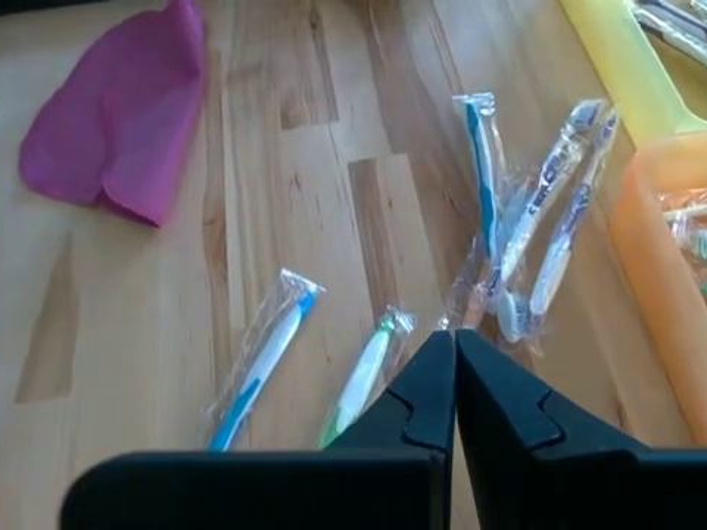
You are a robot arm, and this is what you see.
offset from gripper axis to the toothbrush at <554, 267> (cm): right 7.4, down 4.8
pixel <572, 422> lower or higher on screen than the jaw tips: lower
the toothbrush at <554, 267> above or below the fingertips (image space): above
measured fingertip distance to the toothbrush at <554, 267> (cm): 19.7
